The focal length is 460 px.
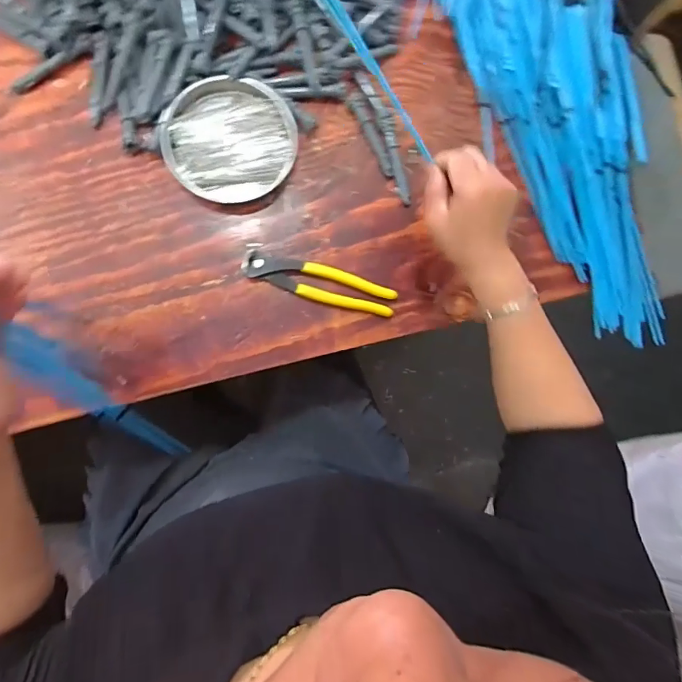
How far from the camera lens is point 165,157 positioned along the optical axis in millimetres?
477

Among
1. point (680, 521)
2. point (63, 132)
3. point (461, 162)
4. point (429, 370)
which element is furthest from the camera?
point (429, 370)

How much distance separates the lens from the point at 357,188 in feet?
1.710

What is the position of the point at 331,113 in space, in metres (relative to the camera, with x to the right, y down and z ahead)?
(-0.012, -0.259, 0.520)

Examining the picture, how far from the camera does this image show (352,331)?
502mm

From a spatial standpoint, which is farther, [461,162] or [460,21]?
[460,21]

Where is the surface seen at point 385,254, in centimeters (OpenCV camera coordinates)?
(5.0, -9.8, 51.7)

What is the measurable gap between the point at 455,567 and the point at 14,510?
29.3 cm

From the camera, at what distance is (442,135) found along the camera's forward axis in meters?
0.537

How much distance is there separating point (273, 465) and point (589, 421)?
373 millimetres

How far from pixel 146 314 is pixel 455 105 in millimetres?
430

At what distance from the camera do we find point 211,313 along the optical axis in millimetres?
491

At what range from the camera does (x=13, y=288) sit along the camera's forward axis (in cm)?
27.8

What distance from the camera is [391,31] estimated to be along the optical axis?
52.0 cm

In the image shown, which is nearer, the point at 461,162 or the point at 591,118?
the point at 461,162

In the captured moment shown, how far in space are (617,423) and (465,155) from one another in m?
0.790

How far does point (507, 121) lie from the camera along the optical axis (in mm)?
538

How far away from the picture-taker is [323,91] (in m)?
0.507

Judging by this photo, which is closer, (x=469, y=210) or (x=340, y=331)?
(x=469, y=210)

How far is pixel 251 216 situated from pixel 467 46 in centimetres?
31.8

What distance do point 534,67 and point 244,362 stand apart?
460mm

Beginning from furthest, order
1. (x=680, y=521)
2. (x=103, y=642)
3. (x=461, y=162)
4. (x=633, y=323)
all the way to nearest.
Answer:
(x=680, y=521), (x=633, y=323), (x=461, y=162), (x=103, y=642)

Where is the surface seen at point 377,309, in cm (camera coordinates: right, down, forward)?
(4.0, -3.4, 50.0)
